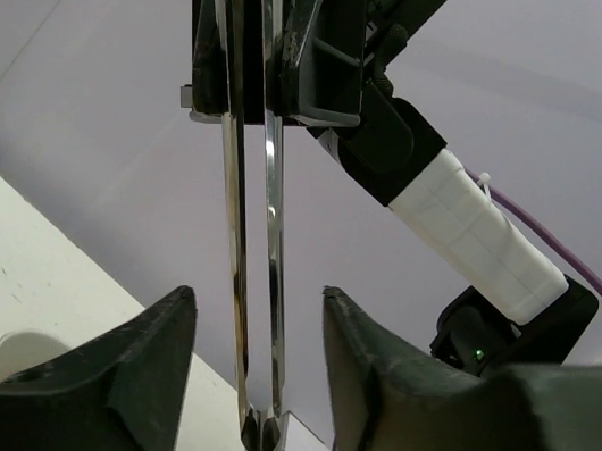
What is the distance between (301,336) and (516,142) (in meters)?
0.46

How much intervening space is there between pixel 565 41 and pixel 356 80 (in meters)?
0.64

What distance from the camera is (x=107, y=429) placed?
0.07 metres

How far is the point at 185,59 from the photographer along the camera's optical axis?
0.70 meters

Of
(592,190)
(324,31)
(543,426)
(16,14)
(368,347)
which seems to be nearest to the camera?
(543,426)

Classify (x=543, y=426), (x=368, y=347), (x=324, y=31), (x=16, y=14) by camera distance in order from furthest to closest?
(x=16, y=14), (x=324, y=31), (x=368, y=347), (x=543, y=426)

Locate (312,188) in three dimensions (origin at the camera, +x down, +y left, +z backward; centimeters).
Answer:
(-6.0, -1.8, -73.1)

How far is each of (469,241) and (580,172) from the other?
1.556 ft

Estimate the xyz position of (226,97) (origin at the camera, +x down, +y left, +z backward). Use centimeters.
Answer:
(-3.4, 2.0, -12.0)

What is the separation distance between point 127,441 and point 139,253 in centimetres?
72.3

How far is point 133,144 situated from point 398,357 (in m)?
0.72

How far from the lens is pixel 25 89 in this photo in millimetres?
707

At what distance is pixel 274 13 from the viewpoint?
11.7 cm

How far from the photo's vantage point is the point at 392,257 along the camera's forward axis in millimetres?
750

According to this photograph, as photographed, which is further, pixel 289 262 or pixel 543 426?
pixel 289 262

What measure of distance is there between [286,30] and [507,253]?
29.1cm

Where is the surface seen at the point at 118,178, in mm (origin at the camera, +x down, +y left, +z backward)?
(-78, 306, -734)

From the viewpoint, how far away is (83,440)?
0.198 ft

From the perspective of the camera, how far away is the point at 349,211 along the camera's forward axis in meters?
0.74

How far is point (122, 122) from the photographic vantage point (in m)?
0.72

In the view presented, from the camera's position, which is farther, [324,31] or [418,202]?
[418,202]

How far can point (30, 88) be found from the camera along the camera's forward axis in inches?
27.82

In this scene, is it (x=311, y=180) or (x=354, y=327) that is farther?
(x=311, y=180)
